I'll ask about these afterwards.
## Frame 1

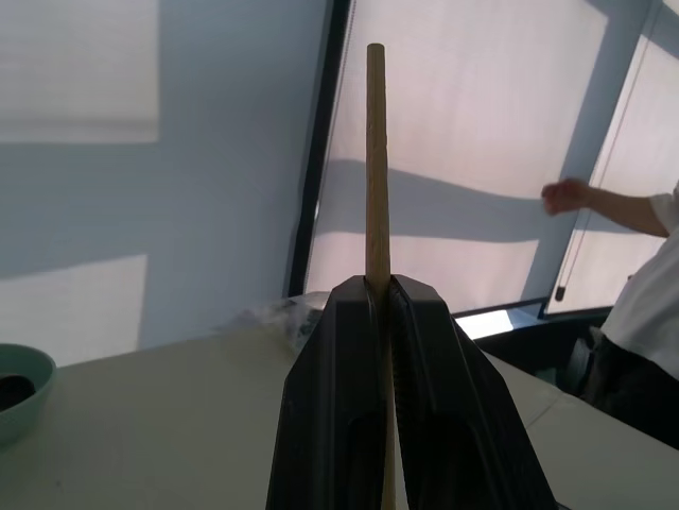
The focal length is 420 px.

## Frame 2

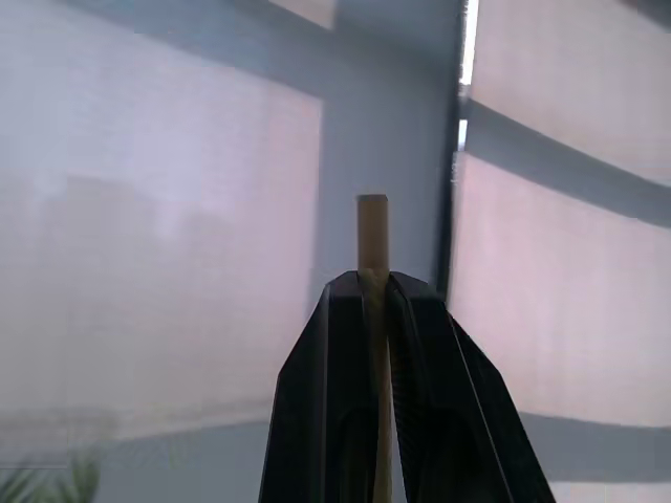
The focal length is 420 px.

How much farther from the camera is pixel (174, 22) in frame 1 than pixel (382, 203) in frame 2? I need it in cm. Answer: 54.9
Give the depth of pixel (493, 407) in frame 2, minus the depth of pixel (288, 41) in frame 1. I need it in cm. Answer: -73.4
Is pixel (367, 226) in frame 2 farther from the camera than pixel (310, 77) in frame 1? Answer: no
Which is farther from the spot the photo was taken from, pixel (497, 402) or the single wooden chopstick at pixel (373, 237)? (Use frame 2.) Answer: single wooden chopstick at pixel (373, 237)
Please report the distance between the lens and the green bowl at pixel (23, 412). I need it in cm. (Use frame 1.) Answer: 35.7
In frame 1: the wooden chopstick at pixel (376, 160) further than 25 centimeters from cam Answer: no
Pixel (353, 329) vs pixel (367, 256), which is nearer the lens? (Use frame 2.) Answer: pixel (353, 329)
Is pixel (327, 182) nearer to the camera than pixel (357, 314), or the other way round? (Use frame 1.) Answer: pixel (357, 314)
